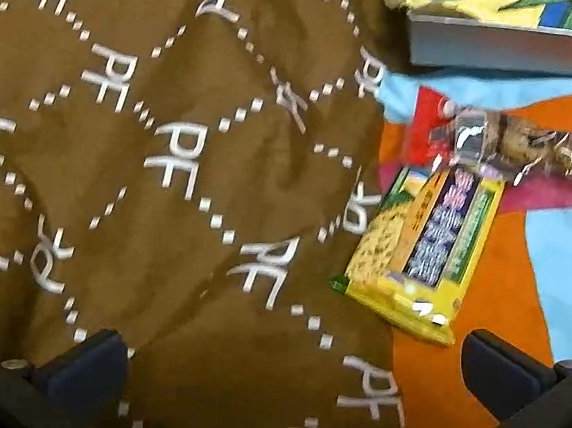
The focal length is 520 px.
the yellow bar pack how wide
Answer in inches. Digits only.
2.0
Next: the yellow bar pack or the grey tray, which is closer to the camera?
yellow bar pack
